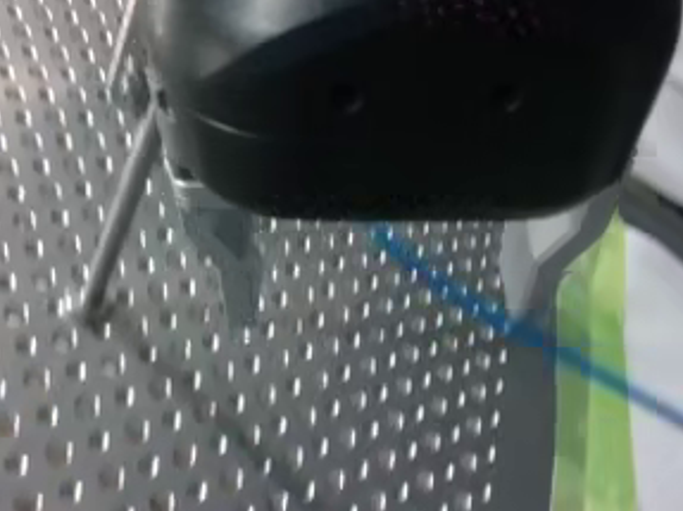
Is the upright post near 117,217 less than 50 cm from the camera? yes
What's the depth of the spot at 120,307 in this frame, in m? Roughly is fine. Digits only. 0.29
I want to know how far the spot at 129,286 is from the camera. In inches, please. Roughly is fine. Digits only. 12
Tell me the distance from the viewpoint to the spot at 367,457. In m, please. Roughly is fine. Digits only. 0.31
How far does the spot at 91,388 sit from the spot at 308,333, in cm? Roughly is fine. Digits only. 10
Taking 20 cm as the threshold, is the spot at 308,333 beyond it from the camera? yes
